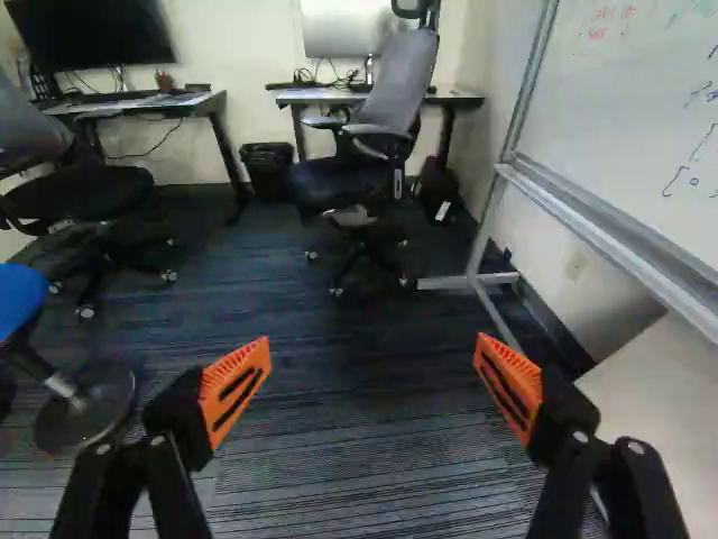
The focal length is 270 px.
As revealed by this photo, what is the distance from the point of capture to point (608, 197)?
61.5cm

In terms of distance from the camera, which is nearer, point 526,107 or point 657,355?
point 657,355

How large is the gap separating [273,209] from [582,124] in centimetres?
193.1

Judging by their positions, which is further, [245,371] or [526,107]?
[526,107]

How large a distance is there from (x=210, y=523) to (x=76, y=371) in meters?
0.828

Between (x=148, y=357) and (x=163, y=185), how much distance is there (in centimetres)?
183.9

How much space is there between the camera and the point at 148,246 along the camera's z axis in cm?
160.3

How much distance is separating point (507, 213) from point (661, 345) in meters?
0.977

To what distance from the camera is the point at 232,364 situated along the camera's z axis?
14.4cm

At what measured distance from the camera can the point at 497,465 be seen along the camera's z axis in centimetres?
82.7

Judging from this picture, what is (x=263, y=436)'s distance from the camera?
88.5 cm

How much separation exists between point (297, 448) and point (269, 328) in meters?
0.534

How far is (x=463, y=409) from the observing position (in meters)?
0.956

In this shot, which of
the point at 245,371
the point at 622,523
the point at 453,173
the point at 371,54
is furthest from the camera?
the point at 453,173

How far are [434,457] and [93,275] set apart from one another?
1824mm

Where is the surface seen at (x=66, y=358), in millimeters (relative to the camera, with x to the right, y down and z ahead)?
(-1260, 325, 1075)

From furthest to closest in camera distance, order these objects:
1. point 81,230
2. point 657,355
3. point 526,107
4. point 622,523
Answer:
1. point 81,230
2. point 526,107
3. point 657,355
4. point 622,523

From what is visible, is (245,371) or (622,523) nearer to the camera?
(622,523)

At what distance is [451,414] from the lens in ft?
3.089

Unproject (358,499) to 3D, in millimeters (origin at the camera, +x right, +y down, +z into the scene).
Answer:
(-31, 631, 765)

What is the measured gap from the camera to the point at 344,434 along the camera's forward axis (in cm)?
89.3

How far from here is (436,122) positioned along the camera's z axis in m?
2.138

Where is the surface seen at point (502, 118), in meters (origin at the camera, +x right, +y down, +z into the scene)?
(0.756, -0.924, 1.510)
